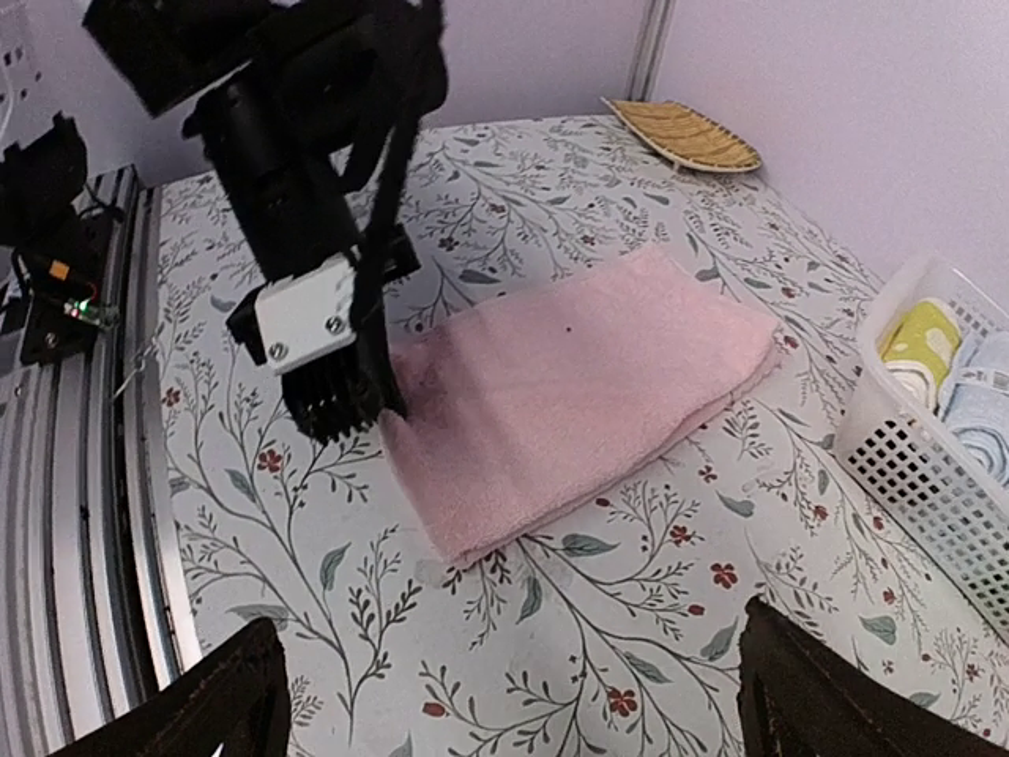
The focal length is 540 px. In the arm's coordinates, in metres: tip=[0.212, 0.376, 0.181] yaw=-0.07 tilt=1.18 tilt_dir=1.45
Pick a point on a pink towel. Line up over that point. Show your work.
Pink towel: pixel (544, 393)
Going straight down, the gripper lands at: (481, 724)
Gap right in the picture ≈ 0.040 m
Gap up in the picture ≈ 0.202 m
Picture right, in the arm's axes = (cos(yaw), sin(yaw)) = (cos(-0.07), sin(-0.07)) = (0.998, -0.070)
Picture up, in the arm's axes = (-sin(yaw), cos(yaw)) = (0.070, 0.998)
Move = gap right × picture right + gap up × picture up = 0.040 × (0.998, -0.070) + 0.202 × (0.070, 0.998) = (0.054, 0.199) m
Target = tip + move = (0.212, 0.376) + (0.054, 0.199) = (0.266, 0.575) m
Distance to move = √(0.054² + 0.199²) = 0.206 m
Lined up to begin with (within 0.02 m)? 0.206 ≥ 0.02, so no
